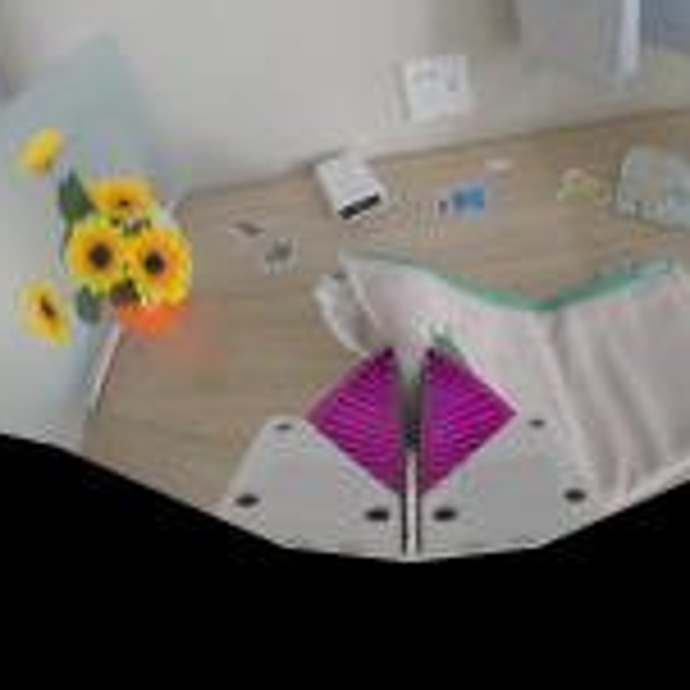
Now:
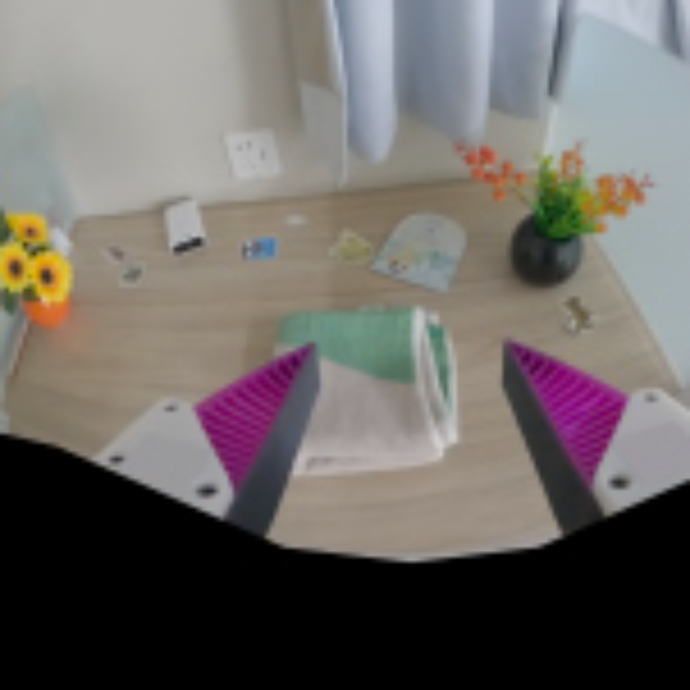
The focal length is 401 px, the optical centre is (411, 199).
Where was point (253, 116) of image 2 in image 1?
[440, 40]
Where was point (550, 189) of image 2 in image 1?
out of view
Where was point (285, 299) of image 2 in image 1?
[522, 258]
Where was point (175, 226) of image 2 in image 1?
[337, 184]
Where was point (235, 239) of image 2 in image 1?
[425, 194]
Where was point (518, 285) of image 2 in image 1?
out of view
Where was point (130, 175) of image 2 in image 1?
[261, 130]
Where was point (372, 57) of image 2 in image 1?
out of view
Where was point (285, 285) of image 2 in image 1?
[516, 241]
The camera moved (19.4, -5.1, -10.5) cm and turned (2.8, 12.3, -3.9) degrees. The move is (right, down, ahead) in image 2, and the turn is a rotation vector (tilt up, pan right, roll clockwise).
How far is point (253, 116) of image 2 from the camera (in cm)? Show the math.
In image 1: (440, 40)
Lens distortion: too large to triangulate
Estimated depth ≈ 59.1 cm
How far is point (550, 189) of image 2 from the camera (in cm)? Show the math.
In image 1: out of view, so can't triangulate
Estimated depth ≈ 48.4 cm
